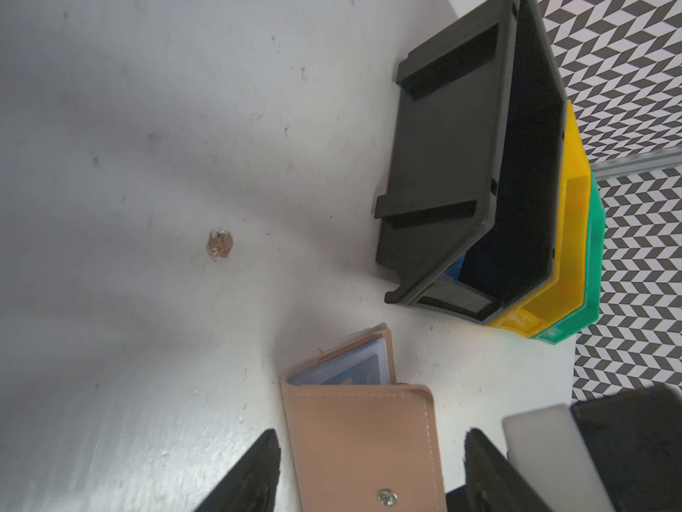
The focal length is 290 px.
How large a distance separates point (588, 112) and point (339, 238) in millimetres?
669

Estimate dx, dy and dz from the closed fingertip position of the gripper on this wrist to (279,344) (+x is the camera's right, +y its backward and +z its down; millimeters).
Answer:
(-37, -57, -12)

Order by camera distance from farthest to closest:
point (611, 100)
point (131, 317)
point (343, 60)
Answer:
point (611, 100) > point (343, 60) > point (131, 317)

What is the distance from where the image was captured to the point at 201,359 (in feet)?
0.411

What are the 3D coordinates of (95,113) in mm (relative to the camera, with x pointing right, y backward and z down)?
(-84, -107, -45)

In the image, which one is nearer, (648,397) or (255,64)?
(648,397)

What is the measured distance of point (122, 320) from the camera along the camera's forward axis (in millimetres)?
109

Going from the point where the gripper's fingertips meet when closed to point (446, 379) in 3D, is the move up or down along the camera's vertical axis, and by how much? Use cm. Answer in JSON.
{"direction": "down", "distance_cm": 5.1}

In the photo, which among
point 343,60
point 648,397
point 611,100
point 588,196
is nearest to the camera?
point 648,397

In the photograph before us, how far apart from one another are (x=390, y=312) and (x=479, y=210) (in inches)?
3.80

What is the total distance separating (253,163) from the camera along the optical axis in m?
0.143

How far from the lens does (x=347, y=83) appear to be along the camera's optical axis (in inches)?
7.18

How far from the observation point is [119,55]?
112 mm

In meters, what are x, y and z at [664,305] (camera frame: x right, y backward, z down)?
(0.692, -0.561, 0.096)

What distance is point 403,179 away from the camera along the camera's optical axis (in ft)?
0.624

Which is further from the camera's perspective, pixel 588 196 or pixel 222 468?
pixel 588 196

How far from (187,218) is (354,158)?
0.105 meters

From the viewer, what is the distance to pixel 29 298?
95 mm

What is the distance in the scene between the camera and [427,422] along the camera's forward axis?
0.099 m

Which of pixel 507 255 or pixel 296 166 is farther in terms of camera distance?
pixel 507 255

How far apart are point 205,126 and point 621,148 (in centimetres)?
86.4

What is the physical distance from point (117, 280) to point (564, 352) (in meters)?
0.710

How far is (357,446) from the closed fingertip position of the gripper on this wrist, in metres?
0.034

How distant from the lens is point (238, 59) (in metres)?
0.140

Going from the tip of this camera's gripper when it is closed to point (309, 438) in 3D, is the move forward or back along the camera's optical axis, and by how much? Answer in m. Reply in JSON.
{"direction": "forward", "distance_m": 0.045}

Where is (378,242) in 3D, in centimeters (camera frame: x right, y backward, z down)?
(2.7, -19.6, -0.8)

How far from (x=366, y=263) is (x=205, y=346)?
105mm
